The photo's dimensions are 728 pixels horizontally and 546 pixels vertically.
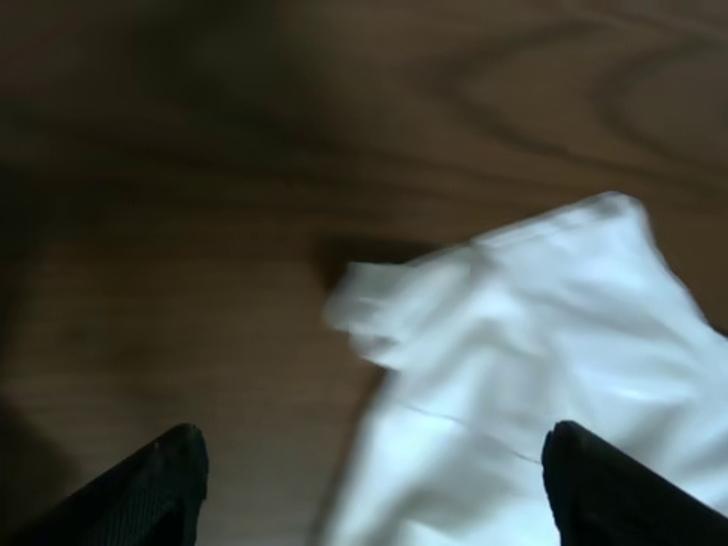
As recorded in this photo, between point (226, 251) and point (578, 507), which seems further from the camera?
point (226, 251)

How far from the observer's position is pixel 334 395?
0.19 metres

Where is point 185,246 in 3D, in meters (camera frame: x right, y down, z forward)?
(-0.062, -0.009, 0.174)

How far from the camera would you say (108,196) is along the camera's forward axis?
0.17 metres

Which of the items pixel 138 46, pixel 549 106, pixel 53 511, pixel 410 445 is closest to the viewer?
pixel 53 511

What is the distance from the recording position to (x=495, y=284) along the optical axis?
0.666ft

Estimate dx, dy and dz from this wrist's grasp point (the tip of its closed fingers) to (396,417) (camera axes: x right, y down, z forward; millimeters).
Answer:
(11, 23, 100)

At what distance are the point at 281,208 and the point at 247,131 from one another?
31 millimetres

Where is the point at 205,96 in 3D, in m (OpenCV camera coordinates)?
(-0.058, -0.064, 0.180)

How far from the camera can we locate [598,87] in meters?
0.24

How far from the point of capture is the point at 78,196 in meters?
0.16

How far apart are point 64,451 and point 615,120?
0.27 meters

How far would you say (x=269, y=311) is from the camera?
182mm

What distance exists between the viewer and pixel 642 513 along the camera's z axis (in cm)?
6.4

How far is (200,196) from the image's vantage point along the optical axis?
0.581 ft

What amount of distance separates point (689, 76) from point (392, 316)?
222mm

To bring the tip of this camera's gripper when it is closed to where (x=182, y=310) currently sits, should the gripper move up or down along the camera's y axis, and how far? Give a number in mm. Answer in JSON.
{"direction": "up", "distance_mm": 21}

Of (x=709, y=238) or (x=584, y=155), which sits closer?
(x=584, y=155)

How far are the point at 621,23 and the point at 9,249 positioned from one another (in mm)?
289

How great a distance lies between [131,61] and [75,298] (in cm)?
8.4

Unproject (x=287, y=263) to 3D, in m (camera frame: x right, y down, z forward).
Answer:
(-0.029, -0.004, 0.185)

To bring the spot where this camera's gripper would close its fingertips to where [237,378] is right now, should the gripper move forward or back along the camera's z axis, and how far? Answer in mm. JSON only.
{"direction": "forward", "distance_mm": 81}

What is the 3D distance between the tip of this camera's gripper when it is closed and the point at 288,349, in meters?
0.09

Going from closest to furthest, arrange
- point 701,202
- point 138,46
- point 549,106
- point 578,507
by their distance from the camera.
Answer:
point 578,507 → point 138,46 → point 549,106 → point 701,202

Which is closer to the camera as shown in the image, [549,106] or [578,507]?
[578,507]

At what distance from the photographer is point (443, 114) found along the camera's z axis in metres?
0.21

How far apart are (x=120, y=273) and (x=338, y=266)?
0.08 m
